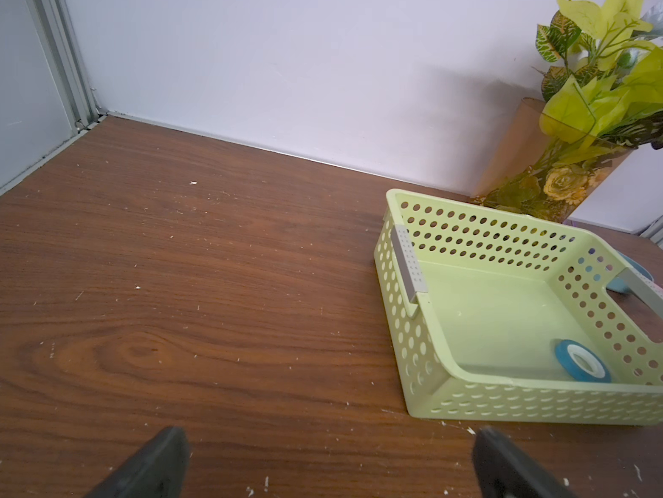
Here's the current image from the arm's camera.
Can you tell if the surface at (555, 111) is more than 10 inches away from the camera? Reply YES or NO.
YES.
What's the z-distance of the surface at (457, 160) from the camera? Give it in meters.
0.579 meters.
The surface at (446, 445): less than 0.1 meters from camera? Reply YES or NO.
NO.
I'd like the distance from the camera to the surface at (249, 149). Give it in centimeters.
51.0 centimeters.
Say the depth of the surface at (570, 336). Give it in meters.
0.347 meters.
